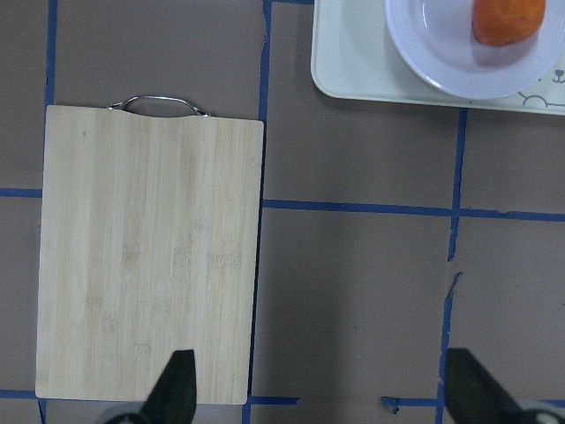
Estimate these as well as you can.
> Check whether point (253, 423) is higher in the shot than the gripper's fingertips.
No
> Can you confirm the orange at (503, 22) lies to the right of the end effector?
Yes
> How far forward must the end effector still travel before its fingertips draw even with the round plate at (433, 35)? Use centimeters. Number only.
34.7
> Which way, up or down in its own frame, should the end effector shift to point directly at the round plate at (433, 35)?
up
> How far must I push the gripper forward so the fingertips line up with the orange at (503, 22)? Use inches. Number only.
11.6
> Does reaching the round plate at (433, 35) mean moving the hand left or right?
right
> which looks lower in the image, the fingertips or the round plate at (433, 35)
The fingertips
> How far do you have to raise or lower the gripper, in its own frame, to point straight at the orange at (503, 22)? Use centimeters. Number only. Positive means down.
-23.0
